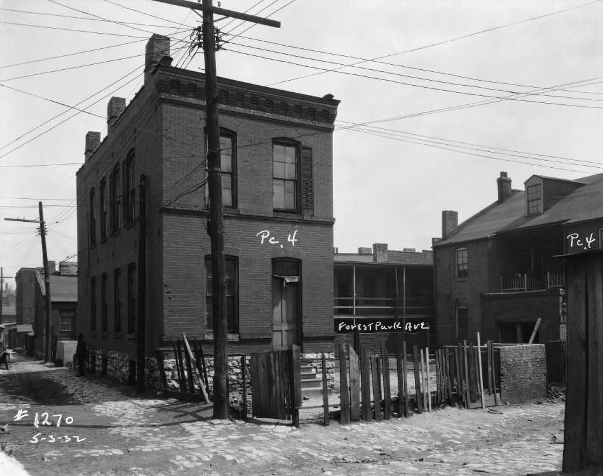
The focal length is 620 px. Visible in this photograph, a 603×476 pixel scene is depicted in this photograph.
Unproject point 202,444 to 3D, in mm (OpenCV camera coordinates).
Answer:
(-1741, 3628, 10953)

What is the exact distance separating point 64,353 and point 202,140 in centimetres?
2028

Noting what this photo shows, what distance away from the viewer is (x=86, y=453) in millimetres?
10188

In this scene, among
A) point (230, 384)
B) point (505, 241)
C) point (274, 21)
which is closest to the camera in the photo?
point (274, 21)

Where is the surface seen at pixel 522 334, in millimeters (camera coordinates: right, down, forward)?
(11471, 5010, 32344)

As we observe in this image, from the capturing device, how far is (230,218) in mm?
18891

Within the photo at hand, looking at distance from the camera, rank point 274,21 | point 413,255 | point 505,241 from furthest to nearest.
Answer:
point 413,255
point 505,241
point 274,21

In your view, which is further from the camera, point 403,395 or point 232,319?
point 232,319

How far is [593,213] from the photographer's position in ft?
97.3

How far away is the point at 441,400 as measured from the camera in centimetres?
1584

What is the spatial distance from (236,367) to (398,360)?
588 cm

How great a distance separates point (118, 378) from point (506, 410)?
13.1 metres

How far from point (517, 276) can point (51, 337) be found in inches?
1148

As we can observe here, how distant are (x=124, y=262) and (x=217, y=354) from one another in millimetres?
10094

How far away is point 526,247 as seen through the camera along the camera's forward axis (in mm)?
35688

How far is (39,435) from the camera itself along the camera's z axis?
450 inches

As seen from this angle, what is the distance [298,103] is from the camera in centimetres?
2033

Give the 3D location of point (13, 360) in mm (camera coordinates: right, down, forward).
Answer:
(-20749, 8775, 44844)

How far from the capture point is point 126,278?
22.0m

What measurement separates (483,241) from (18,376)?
2526cm

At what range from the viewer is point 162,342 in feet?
57.9

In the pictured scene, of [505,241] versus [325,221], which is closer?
[325,221]
